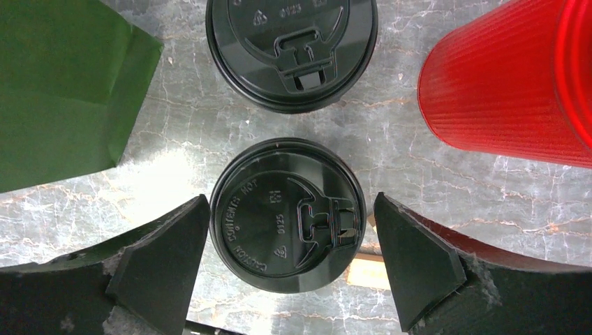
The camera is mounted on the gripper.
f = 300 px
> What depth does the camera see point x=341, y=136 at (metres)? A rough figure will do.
approx. 0.26 m
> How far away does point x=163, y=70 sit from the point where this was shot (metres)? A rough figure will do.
approx. 0.25 m
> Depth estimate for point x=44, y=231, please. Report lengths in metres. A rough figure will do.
approx. 0.27 m
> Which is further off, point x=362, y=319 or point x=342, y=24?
point x=362, y=319
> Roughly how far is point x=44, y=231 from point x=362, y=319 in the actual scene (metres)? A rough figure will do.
approx. 0.30 m
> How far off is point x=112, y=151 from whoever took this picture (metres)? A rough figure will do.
approx. 0.24 m
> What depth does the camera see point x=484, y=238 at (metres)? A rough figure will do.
approx. 0.27 m
